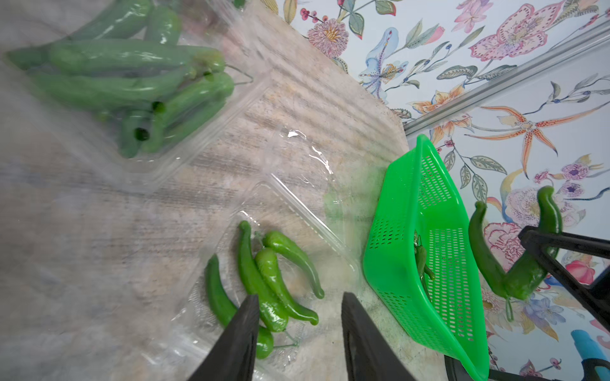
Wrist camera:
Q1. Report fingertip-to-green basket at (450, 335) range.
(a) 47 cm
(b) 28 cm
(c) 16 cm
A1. b

